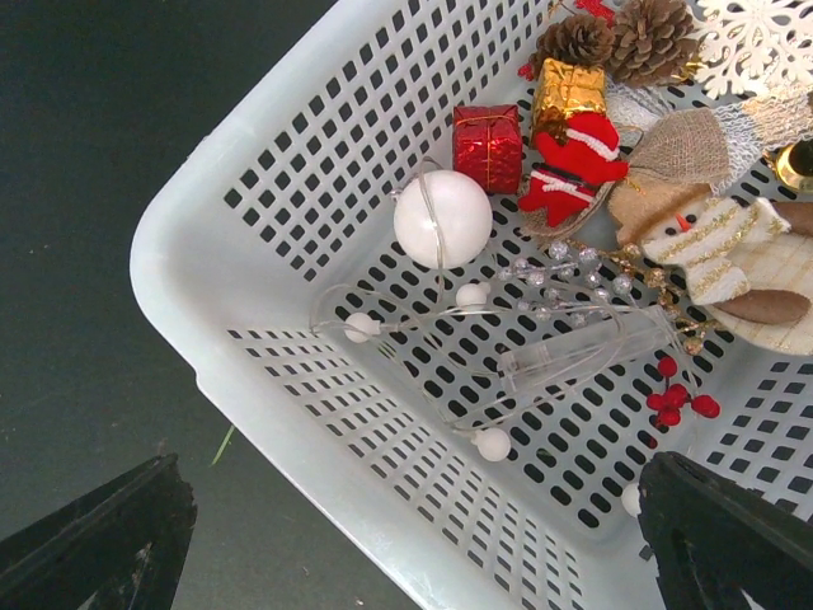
Which 3D move takes the white ball near (x=492, y=441) to the pine cone near (x=577, y=41), stated as camera left/right, up/down and forward/back distances? (Unit: inches) Count right and down and forward as positive. Return JSON.
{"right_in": 1.9, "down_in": -7.9, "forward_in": 0.8}
In this view, is the red gift box near (x=487, y=145) located to the left of the fingertips? Return JSON.
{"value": false}
As seen in the frame, should the red gift box near (x=487, y=145) be carried up or down to reach the white ball? Return JSON.
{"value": "down"}
